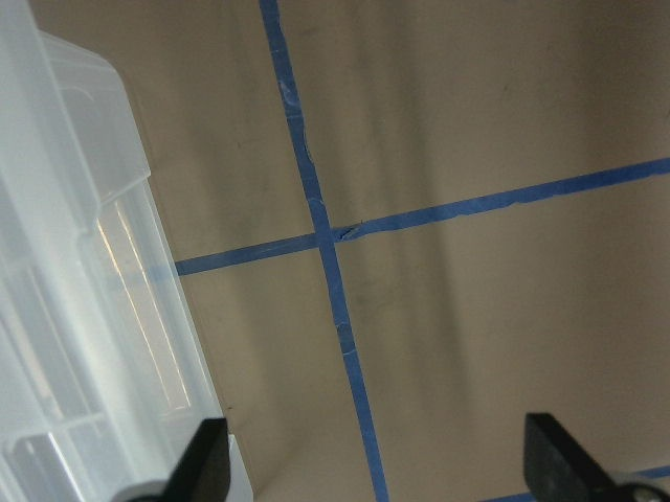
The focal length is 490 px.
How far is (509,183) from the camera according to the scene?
0.996ft

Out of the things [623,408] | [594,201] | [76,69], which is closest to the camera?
[76,69]

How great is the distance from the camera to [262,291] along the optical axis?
32.2 centimetres

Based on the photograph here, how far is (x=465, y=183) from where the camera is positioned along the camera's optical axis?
303mm

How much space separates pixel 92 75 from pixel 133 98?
0.024 metres

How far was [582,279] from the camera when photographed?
32.5 centimetres

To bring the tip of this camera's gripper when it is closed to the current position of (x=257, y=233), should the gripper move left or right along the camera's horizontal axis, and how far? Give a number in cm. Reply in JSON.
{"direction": "left", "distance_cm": 6.3}

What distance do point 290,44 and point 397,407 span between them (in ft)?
0.829

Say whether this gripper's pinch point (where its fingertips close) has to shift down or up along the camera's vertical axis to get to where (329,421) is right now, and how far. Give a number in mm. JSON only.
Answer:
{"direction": "down", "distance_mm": 67}

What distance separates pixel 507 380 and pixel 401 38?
0.240m

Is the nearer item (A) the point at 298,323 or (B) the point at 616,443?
(A) the point at 298,323

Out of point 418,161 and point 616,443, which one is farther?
point 616,443

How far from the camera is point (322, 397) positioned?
34.8cm

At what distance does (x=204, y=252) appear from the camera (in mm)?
313

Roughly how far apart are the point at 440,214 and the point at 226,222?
135 millimetres

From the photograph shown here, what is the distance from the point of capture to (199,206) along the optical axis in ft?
0.995

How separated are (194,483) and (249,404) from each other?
0.245m

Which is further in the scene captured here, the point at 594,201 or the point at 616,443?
the point at 616,443

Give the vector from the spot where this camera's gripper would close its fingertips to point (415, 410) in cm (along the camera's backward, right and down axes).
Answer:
(-19.4, 4.5, 5.8)

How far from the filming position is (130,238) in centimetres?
30.2

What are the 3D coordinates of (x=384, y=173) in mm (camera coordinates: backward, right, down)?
(-300, 29, -48)

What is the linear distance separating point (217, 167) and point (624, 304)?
28.5 cm

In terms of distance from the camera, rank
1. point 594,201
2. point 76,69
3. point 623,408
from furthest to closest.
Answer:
point 623,408
point 594,201
point 76,69

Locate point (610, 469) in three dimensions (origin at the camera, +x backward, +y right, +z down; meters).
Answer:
(-0.375, 0.212, 0.169)

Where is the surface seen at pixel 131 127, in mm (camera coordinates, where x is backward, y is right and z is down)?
(-286, -121, -73)

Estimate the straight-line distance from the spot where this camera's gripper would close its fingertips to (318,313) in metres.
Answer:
0.170

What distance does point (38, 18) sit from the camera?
268mm
